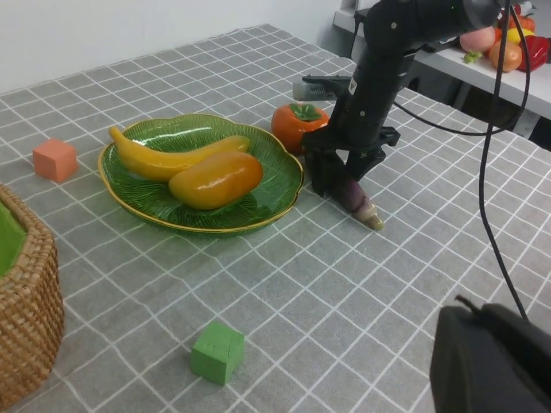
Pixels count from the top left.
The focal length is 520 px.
depth to the small pale sticker near (352, 86)	24 in
camera range to point (245, 367)	20 in
distance camera to point (341, 333)	22 in
closer one (point (515, 171), point (403, 63))	point (403, 63)
point (44, 358) z-depth	17 in
sensor-to-point (181, 234) distance	24 in
depth at point (242, 155)	25 in
Distance (the small pale sticker near (352, 86), point (515, 171))	18 in
